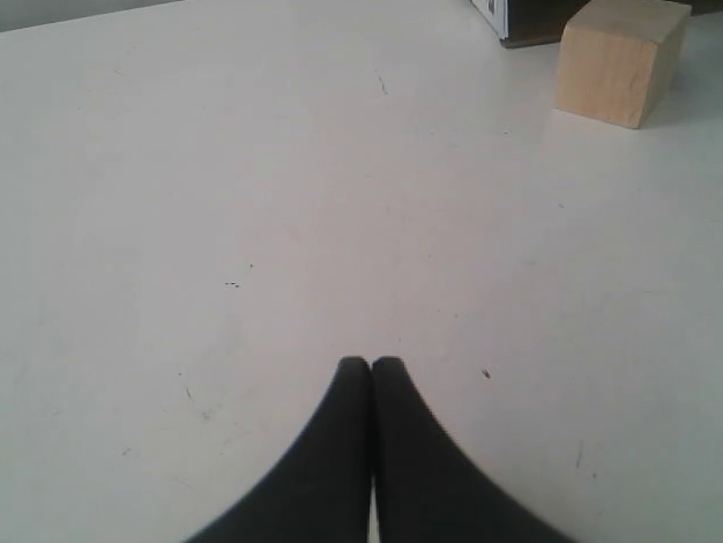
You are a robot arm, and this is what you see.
the point at (150, 101)–the point at (593, 117) distance (cm) = 38.5
closest to lens, the point at (341, 401) or the point at (150, 101) = point at (341, 401)
estimated depth of the point at (593, 117) (cm) = 43.3
spatial distance the point at (423, 287) to the point at (341, 401) (cm) = 23.6
